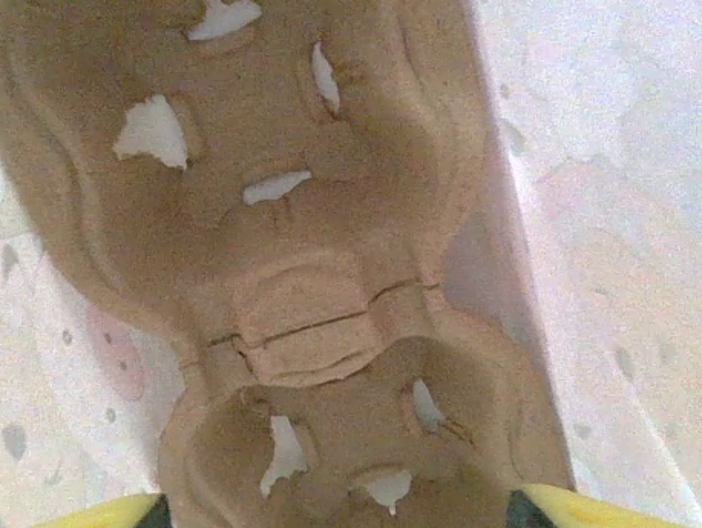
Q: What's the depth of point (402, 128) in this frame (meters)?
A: 0.153
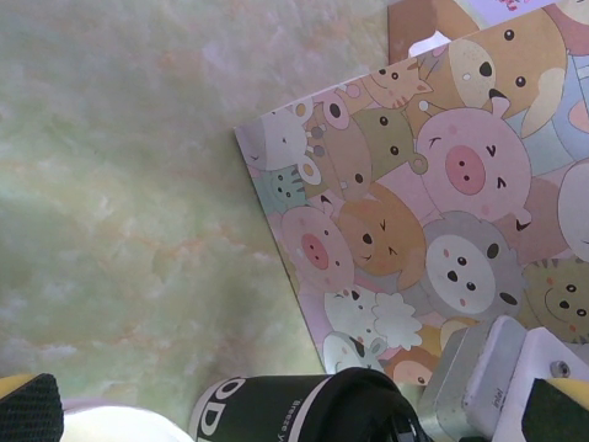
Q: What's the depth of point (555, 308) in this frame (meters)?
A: 0.256
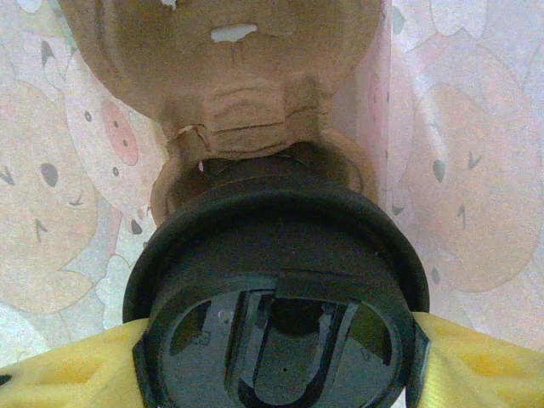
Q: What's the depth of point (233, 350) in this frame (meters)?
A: 0.078
